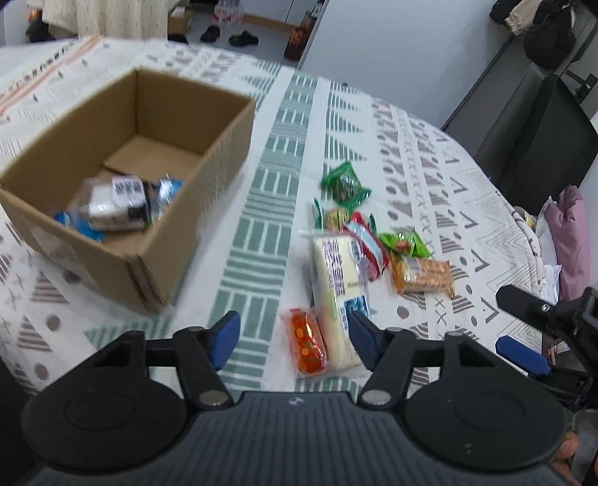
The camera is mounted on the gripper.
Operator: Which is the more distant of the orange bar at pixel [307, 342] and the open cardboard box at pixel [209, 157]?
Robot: orange bar
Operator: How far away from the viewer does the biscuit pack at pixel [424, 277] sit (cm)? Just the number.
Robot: 28.6
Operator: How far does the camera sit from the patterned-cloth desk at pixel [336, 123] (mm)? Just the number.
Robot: 445
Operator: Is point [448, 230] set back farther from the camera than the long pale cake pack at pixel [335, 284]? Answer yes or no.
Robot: Yes
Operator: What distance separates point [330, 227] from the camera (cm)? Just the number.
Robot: 28.9
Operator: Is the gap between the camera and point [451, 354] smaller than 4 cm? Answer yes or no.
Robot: No
